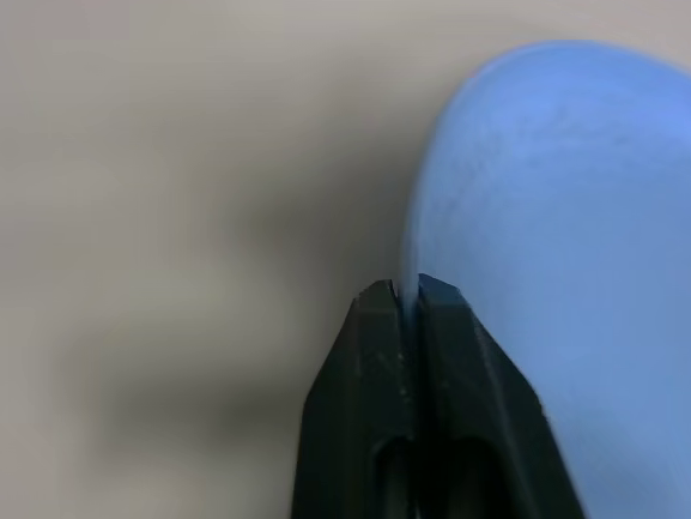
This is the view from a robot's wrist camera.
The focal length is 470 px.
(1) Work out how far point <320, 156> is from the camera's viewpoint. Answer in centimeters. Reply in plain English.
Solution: Seen from the camera, point <320, 156> lies at a depth of 12.9 centimetres.
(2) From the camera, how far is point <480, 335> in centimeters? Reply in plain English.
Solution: The z-distance from the camera to point <480, 335> is 7.3 centimetres.
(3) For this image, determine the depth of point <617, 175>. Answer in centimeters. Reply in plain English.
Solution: Point <617, 175> is at a depth of 15.4 centimetres.
